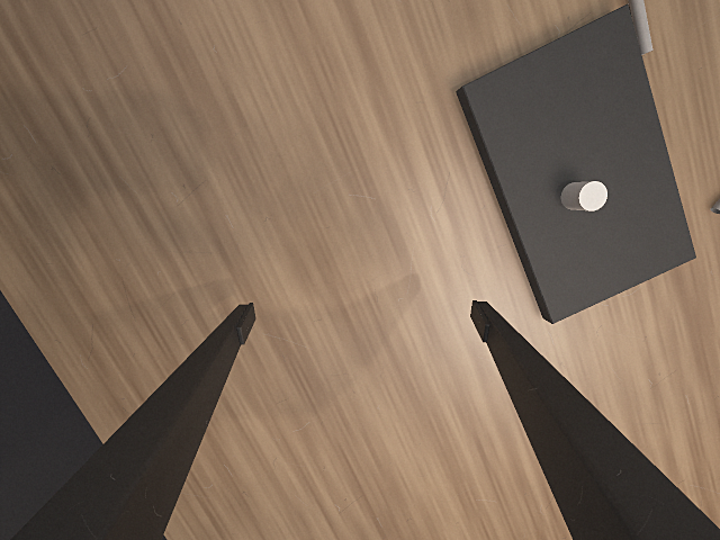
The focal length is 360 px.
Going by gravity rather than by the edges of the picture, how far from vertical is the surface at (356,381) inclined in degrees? 90°
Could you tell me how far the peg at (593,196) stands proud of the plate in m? 0.014m
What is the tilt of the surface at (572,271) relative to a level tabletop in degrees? 0°
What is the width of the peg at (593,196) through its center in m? 0.013m
